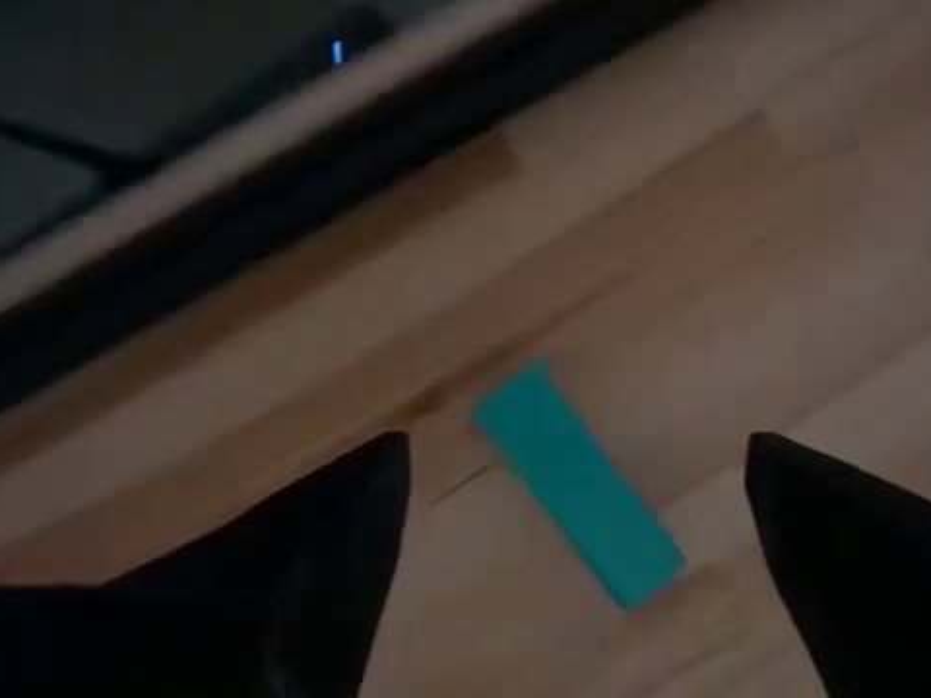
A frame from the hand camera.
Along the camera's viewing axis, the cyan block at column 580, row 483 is 18.4 cm out.
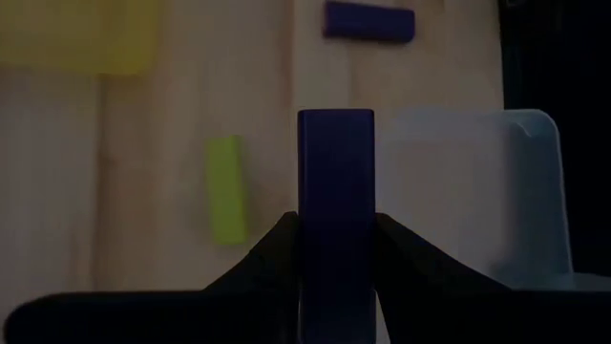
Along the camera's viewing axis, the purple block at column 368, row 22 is 25.1 cm out.
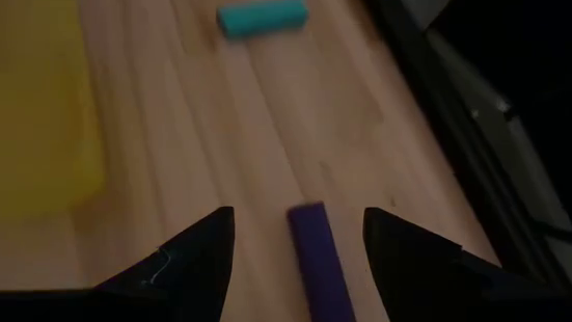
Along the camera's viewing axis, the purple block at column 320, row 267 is 20.8 cm out.
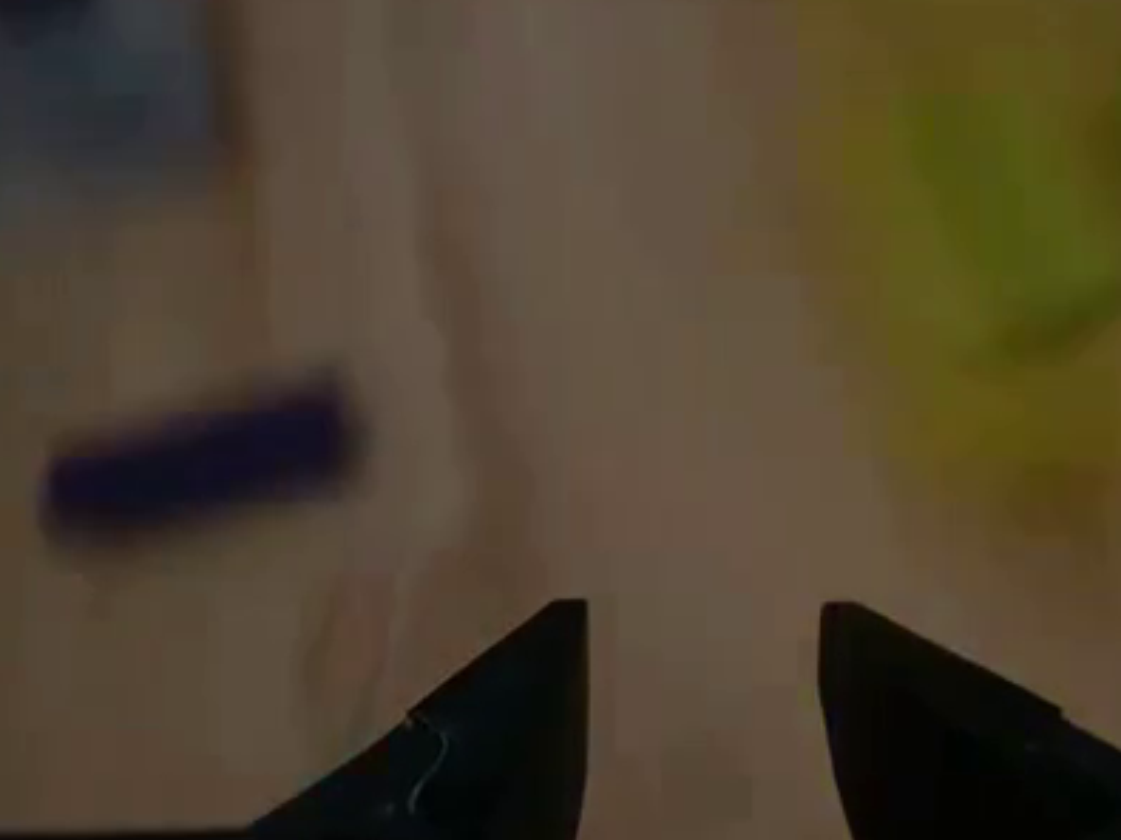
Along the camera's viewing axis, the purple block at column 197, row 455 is 24.8 cm out.
